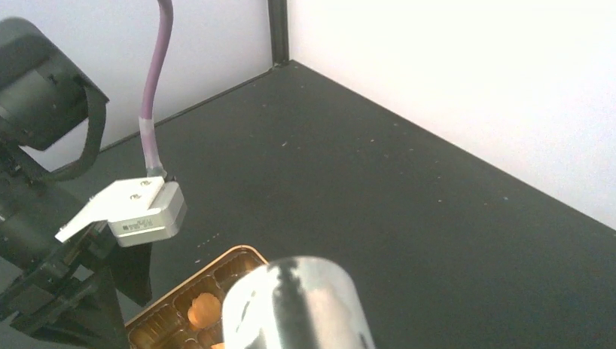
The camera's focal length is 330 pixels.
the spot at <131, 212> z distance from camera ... 20.9 cm
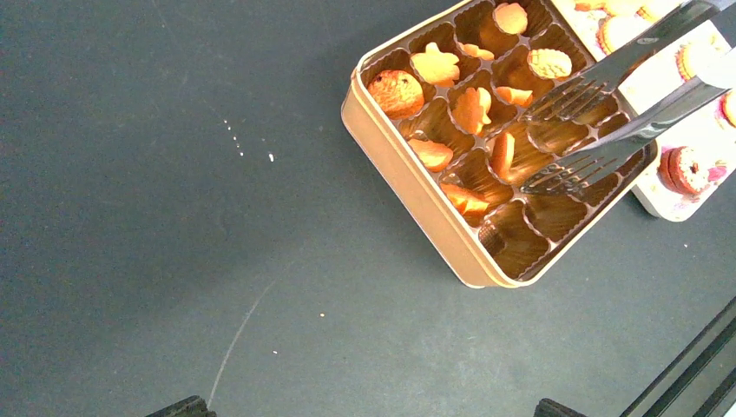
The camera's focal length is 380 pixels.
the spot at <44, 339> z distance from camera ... 21.8 cm
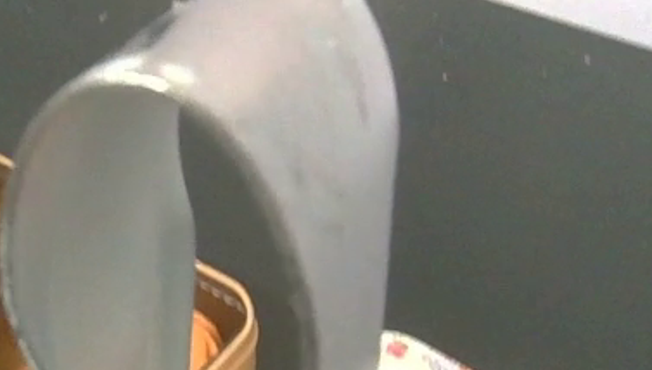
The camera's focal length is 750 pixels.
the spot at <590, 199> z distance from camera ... 41.9 cm
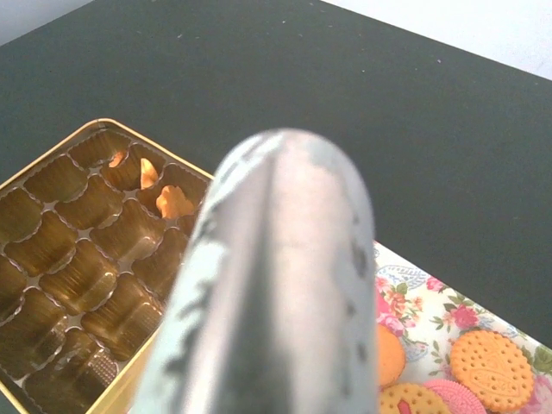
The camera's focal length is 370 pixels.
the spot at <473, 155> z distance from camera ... 36.8 cm
